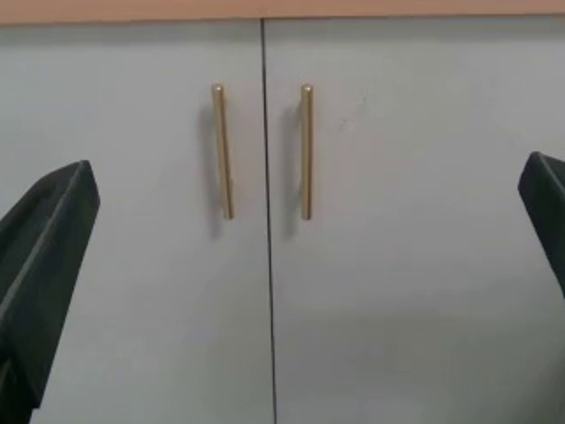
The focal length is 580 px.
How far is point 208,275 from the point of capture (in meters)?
0.663

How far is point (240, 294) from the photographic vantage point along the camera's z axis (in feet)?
2.240

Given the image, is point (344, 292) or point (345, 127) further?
point (344, 292)

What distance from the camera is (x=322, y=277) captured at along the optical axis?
0.665m

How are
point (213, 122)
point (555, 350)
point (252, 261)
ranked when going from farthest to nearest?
point (555, 350), point (252, 261), point (213, 122)

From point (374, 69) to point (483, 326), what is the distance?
374 mm

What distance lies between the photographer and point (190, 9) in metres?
0.476

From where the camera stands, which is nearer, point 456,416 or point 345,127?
point 345,127

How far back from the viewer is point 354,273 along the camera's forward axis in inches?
26.06

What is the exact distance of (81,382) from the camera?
30.76 inches

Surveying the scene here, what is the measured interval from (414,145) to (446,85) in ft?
0.216

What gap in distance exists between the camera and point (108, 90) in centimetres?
52.5

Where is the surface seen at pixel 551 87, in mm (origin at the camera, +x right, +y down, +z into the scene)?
(246, -114, 526)

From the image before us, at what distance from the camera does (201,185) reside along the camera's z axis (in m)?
0.589

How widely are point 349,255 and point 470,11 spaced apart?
0.287 m

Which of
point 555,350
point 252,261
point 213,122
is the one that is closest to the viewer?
point 213,122

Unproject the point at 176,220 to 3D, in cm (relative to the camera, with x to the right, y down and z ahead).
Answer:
(-11.3, 0.9, 61.7)

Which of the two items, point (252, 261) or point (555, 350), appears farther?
point (555, 350)

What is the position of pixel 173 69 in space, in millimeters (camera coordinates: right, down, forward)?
(-98, -128, 513)

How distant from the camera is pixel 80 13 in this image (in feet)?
1.566

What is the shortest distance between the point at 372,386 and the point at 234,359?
0.191 metres

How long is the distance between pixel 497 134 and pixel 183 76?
0.989 feet

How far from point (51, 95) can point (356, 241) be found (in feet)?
1.130
